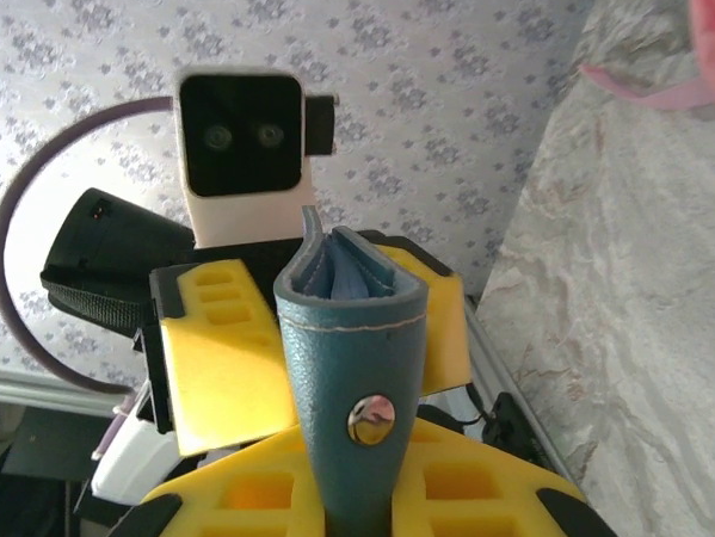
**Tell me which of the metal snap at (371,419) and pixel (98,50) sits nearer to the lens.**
The metal snap at (371,419)

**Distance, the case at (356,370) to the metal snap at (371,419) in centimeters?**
0.7 cm

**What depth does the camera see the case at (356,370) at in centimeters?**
5.5 cm

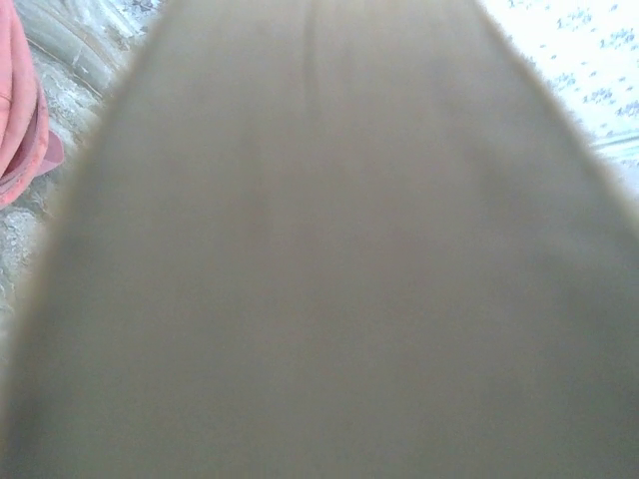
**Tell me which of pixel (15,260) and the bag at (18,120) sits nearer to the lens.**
The bag at (18,120)

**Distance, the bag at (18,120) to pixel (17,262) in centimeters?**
12.8 cm

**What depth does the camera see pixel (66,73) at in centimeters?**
40.1 cm

